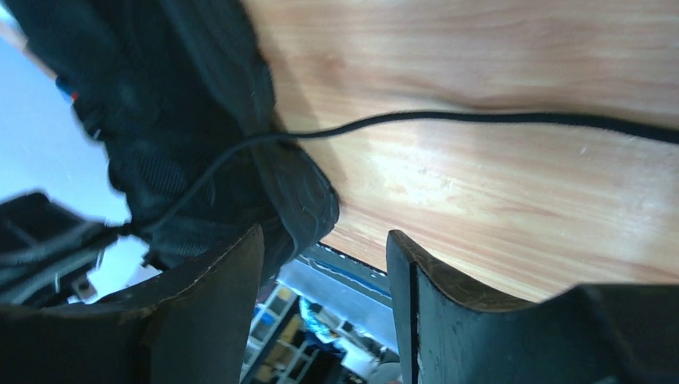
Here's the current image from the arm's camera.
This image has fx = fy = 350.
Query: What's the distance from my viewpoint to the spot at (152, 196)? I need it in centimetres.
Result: About 17.8 centimetres
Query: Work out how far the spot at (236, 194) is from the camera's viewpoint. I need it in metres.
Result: About 0.204 metres
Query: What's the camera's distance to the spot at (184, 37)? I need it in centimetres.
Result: About 14.7 centimetres
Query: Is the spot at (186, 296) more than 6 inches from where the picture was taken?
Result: No
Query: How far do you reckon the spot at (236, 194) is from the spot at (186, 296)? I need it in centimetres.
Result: About 13.1 centimetres
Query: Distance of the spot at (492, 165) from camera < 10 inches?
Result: Yes
